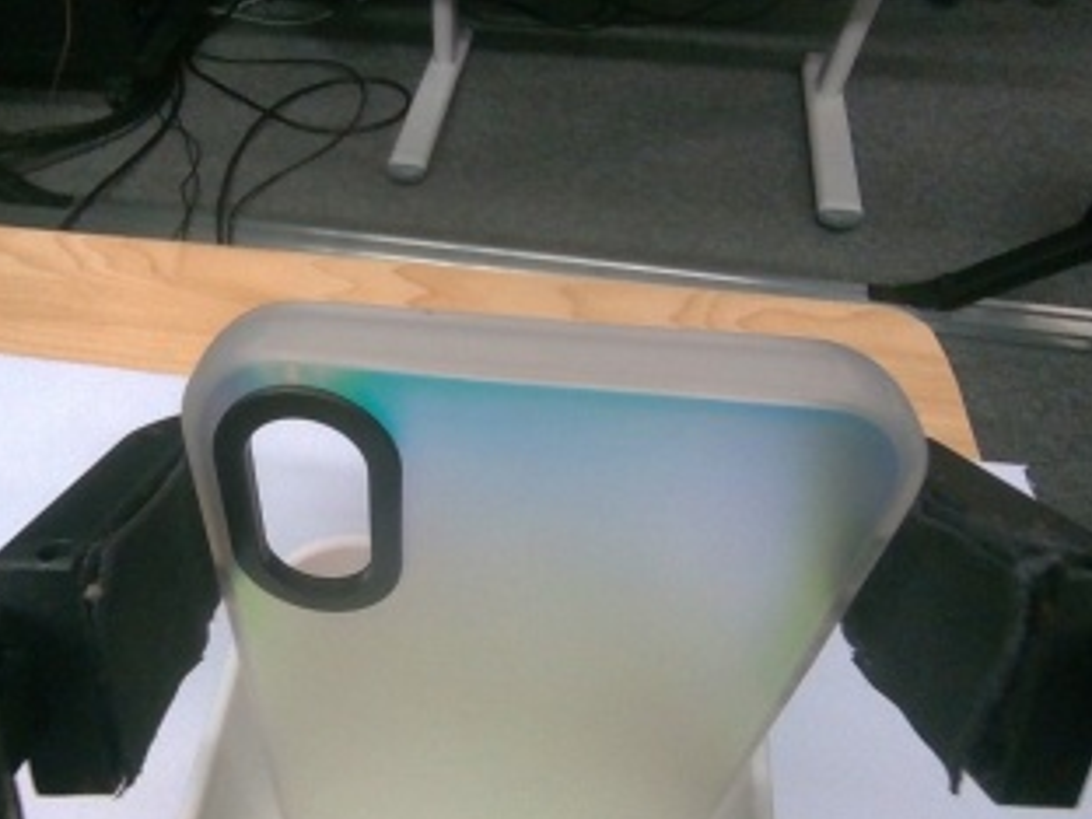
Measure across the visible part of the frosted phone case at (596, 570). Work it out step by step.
Physical size ≈ 6.3 cm
Endpoints: (222, 570), (866, 570)
Size in pixels = 866 − 222 = 644 px
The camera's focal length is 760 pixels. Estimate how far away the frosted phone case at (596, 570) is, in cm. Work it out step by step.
Depth = focal length × physical size / size in pixels = 760 × 6.3 / 644 = 7.4 cm
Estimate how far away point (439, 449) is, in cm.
6.8
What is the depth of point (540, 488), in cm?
6.9
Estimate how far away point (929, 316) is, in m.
1.186
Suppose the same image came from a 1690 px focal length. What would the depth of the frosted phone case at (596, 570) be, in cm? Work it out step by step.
Depth = focal length × physical size / size in pixels = 1690 × 6.3 / 644 = 16.5 cm
